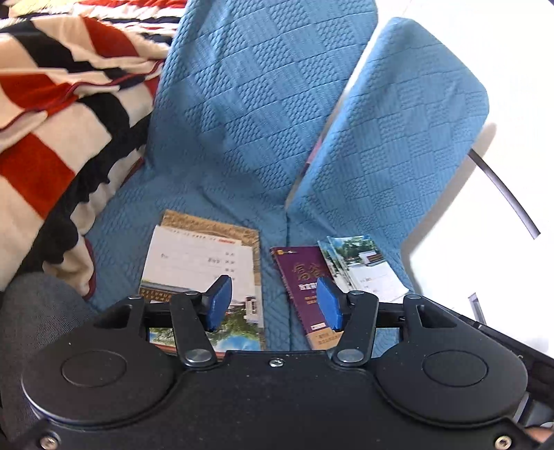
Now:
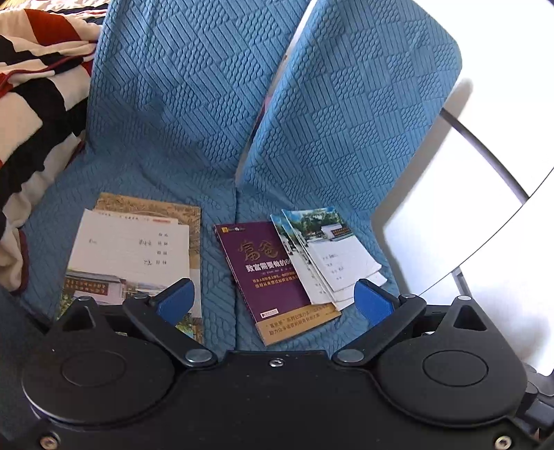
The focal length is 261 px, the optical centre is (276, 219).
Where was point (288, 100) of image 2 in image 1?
[341, 141]
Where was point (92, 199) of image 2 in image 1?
[156, 215]
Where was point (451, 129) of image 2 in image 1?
[476, 167]
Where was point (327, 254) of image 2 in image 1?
[364, 277]
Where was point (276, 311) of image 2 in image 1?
[324, 324]
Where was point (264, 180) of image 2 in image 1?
[313, 209]
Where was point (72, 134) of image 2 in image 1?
[134, 150]
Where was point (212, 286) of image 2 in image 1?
[271, 301]
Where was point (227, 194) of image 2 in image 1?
[279, 219]
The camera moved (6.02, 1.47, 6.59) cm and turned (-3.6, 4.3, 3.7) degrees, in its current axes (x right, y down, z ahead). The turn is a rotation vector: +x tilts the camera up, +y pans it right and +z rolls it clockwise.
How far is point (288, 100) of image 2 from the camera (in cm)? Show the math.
In image 1: (341, 141)
Lens distortion: too large to triangulate
Depth by eye ≈ 42.5 cm
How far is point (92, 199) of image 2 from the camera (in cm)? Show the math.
In image 1: (156, 215)
Lens distortion: too large to triangulate
Depth by eye ≈ 36.3 cm
